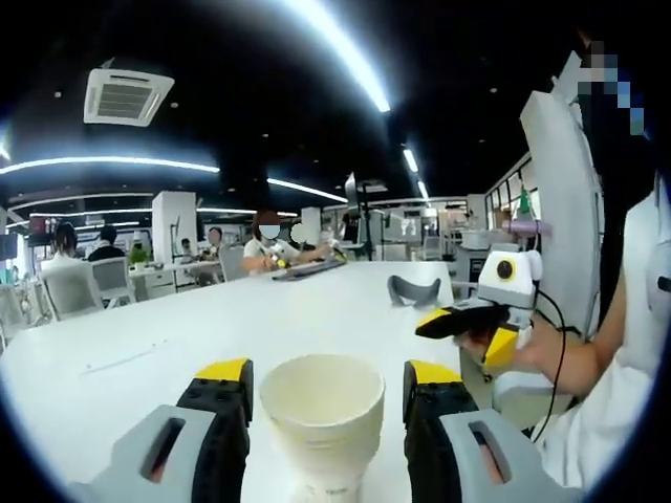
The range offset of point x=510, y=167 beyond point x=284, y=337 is 3.23 m.
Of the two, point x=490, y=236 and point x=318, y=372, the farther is point x=490, y=236.
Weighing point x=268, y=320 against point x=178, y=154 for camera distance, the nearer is point x=268, y=320.
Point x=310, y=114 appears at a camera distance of 2.45 m.
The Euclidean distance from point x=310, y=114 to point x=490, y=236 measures 2.81 m.
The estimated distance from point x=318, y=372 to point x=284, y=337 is 0.36 m.
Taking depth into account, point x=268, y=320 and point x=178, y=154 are 3.61 m apart.
